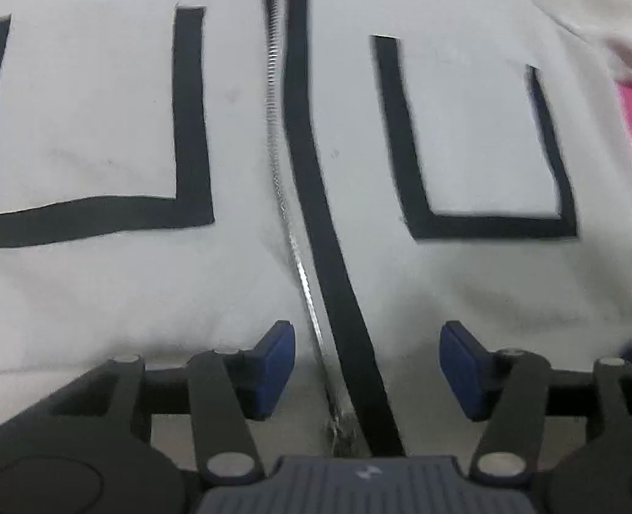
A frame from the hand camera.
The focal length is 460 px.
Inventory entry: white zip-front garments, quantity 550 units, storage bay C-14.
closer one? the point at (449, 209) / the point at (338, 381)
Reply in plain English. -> The point at (338, 381), I think.
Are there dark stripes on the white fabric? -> Yes, there are dark stripes on the white fabric.
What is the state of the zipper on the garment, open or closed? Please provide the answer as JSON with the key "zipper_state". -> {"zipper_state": "closed"}
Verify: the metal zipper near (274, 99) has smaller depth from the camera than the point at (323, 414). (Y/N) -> N.
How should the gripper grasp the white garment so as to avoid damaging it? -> It should pinch a fold of the fabric gently, away from the zipper teeth, and lift slowly to avoid snagging.
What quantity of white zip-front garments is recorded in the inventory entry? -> 550 units
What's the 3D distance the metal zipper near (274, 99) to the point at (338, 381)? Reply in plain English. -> I get 5.2 inches.
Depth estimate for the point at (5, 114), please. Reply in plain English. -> Maybe 6.7 inches.
